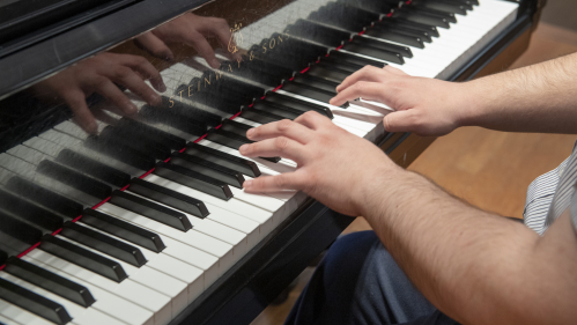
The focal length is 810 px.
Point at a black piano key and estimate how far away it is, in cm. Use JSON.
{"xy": [50, 281], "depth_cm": 71.2}
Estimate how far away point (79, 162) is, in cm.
76.7
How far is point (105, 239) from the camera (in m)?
0.753
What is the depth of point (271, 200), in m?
0.809
